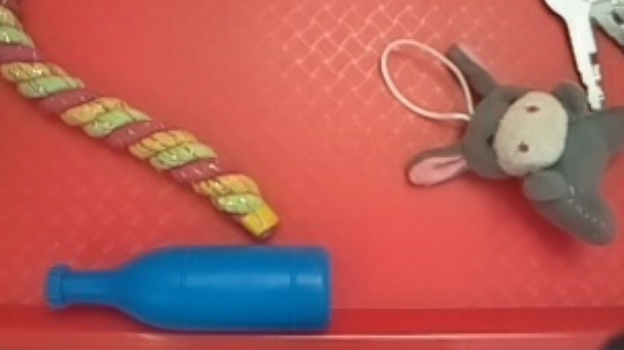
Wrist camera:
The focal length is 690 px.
I need the width of the bottle near 200,286.
About 32 millimetres
So how far is the mouse near 531,143 from the bottle near 200,286?
About 135 millimetres
What's the range from the camera to the bottle near 200,286?
About 254 millimetres
Figure out the length of the bottle near 200,286.
About 109 millimetres
